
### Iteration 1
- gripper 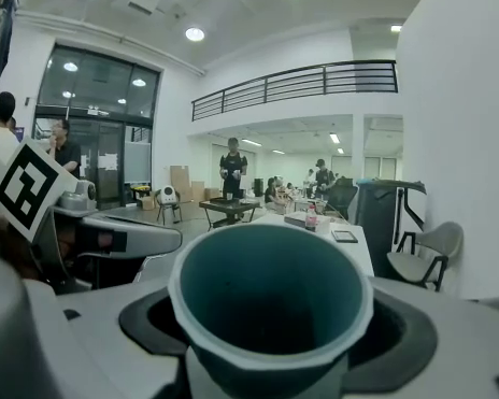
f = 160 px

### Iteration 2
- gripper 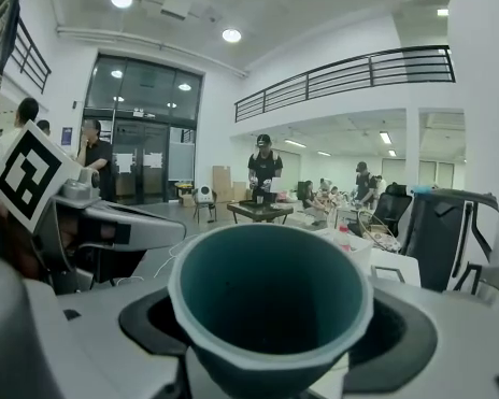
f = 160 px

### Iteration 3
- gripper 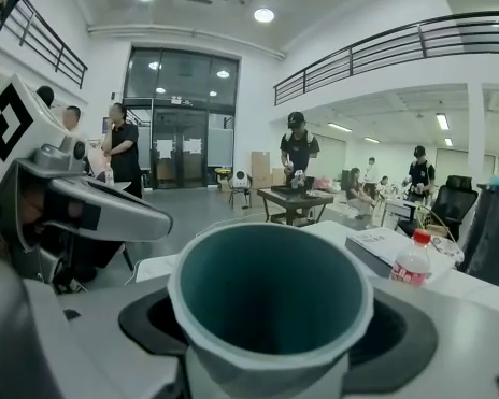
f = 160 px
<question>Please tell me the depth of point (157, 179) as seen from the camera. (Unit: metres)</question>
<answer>5.01</answer>
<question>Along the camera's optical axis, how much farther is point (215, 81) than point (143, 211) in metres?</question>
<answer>4.63</answer>
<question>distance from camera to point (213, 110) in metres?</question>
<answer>5.01</answer>
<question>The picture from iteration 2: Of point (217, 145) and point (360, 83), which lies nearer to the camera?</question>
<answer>point (360, 83)</answer>
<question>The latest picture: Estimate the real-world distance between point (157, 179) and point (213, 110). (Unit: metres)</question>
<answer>2.93</answer>
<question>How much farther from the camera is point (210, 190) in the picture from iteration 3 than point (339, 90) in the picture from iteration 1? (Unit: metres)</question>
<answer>2.60</answer>
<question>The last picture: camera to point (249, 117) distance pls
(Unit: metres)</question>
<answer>5.23</answer>
